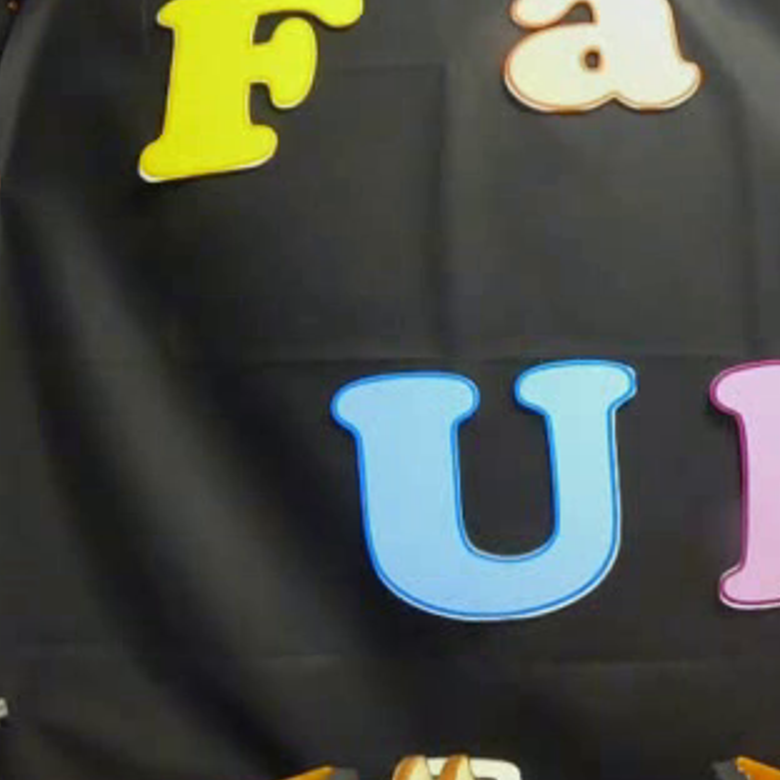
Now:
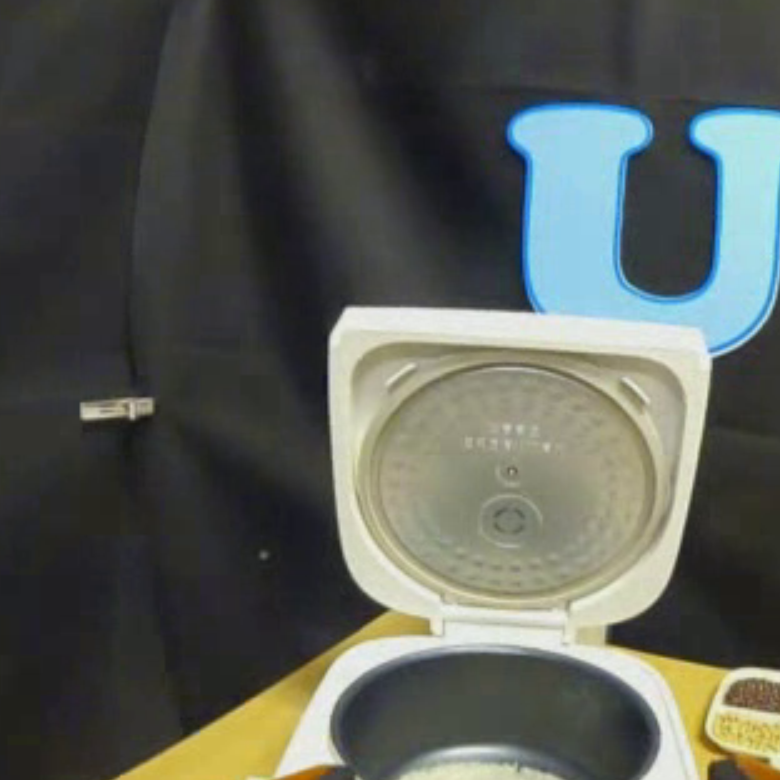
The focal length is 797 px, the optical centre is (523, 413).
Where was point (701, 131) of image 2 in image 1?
[526, 389]
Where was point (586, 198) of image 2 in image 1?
[421, 472]
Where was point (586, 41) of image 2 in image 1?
[401, 302]
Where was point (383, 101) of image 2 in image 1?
[194, 373]
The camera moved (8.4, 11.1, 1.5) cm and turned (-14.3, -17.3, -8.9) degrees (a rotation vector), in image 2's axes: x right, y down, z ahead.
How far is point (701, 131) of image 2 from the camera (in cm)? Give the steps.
In image 1: (526, 389)
Lens distortion: too large to triangulate
Depth: about 76.4 cm
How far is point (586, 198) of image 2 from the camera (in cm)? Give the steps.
In image 1: (421, 472)
Lens distortion: too large to triangulate
Depth: about 81.5 cm
